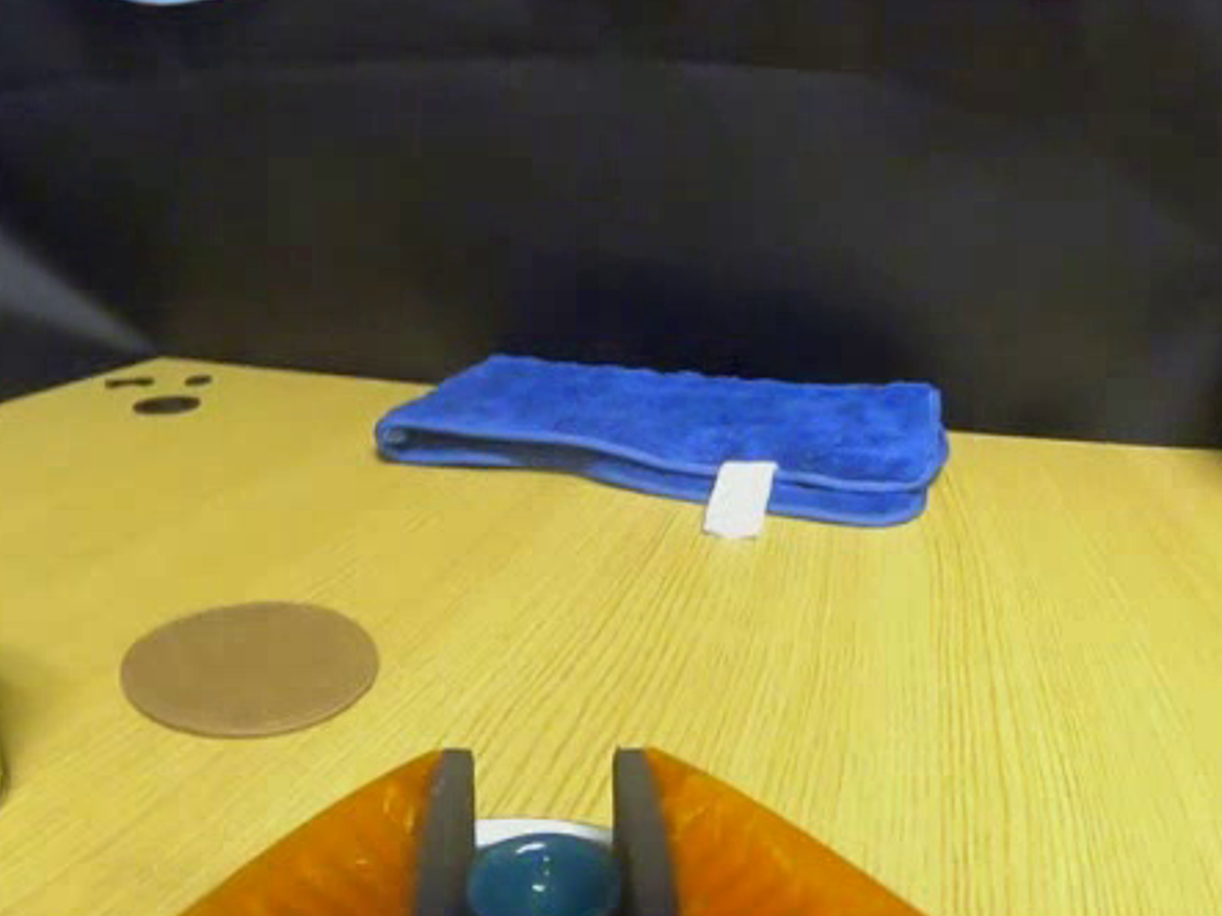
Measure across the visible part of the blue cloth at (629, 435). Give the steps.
True size ≈ 37.7 cm
Endpoints: (382, 420), (944, 456)
Apparent size = sqrt((944 - 382)^2 + (456 - 420)^2) = 563 px
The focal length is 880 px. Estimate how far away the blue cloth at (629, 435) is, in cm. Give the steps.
Distance = focal length * true size / apparent size = 880 * 37.7 / 563 = 58.9 cm
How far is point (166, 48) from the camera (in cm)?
64.7
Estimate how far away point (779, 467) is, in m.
0.518
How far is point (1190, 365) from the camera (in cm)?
54.1
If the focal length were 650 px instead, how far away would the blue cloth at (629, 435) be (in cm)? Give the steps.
Distance = focal length * true size / apparent size = 650 * 37.7 / 563 = 43.5 cm
